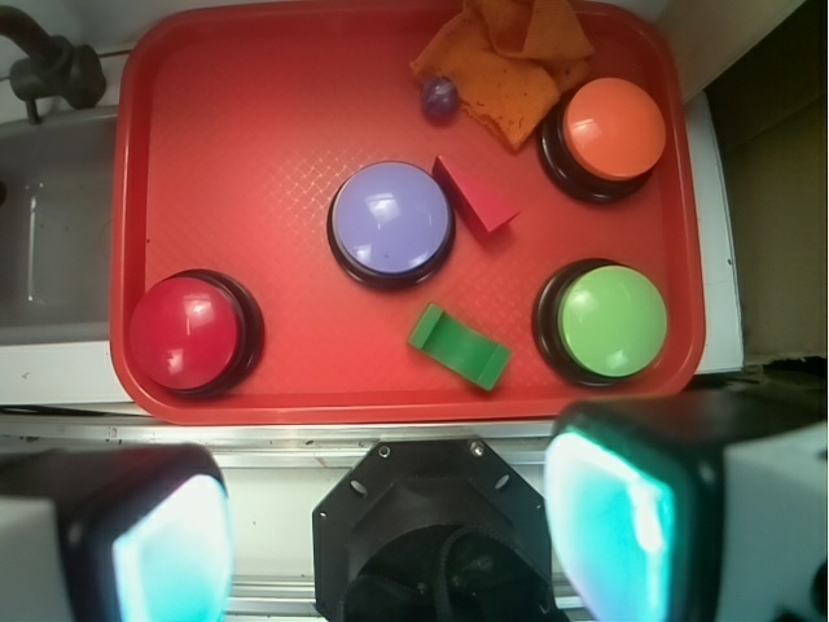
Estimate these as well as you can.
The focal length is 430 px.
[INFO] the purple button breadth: 8.1cm
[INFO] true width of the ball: 2.6cm
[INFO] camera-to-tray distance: 30.1cm
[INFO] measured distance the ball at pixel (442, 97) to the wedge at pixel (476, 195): 7.6cm
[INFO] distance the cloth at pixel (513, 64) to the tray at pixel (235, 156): 20.7cm
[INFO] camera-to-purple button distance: 26.8cm
